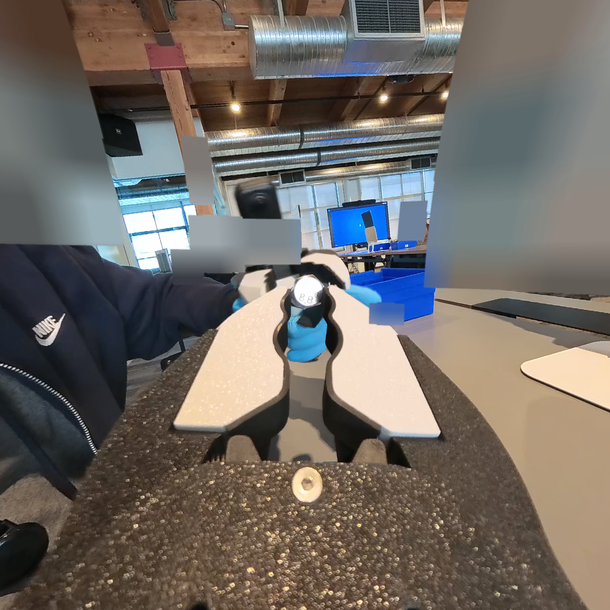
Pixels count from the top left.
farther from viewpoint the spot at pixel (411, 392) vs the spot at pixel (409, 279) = spot at pixel (409, 279)
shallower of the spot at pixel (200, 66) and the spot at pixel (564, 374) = spot at pixel (564, 374)
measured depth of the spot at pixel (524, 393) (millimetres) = 282
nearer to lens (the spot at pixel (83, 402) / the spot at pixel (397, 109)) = spot at pixel (83, 402)
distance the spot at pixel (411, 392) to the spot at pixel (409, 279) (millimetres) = 512
